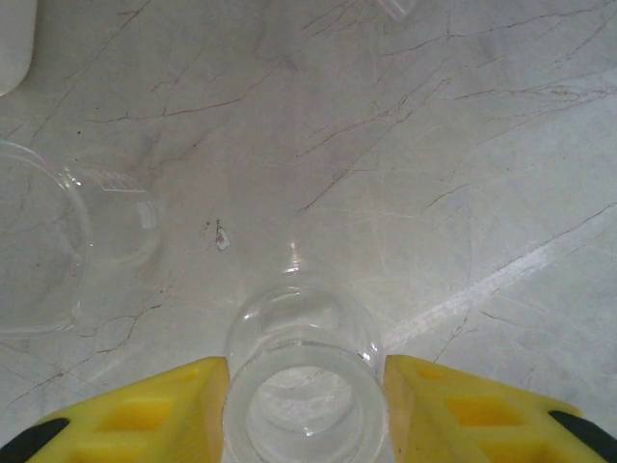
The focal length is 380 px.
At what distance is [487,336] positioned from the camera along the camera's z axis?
15.6 centimetres

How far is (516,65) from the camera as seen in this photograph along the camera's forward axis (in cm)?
14.7

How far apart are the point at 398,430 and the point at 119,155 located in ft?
0.445

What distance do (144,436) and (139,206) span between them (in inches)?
4.27

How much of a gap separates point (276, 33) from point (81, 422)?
139 millimetres

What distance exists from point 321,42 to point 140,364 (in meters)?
0.148

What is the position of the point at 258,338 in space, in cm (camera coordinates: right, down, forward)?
(-1.8, 4.3, 15.5)

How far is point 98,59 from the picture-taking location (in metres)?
0.145

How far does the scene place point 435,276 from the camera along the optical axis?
0.504 feet

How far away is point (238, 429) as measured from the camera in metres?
0.077

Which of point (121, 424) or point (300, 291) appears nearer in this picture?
point (121, 424)

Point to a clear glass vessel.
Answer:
(299, 323)

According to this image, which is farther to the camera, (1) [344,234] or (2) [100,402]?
(1) [344,234]

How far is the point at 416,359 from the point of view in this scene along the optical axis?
8.5 cm

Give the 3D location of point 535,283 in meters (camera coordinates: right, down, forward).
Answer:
(0.096, 0.021, 0.154)

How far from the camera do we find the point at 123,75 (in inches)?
5.72

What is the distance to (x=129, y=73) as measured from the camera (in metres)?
0.145
